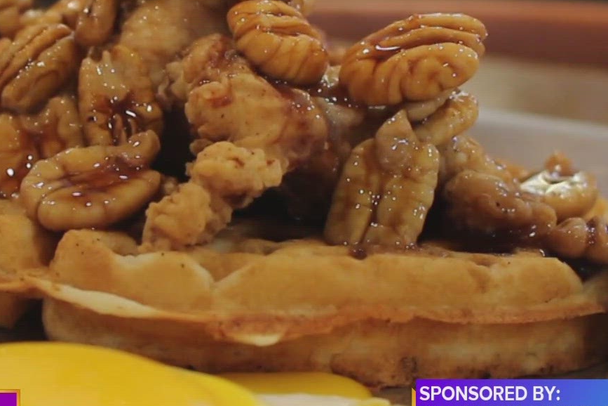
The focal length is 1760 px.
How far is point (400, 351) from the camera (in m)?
0.325
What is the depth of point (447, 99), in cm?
33.8
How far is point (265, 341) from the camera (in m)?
0.313
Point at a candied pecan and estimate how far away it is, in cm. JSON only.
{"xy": [413, 59], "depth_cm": 32.9}
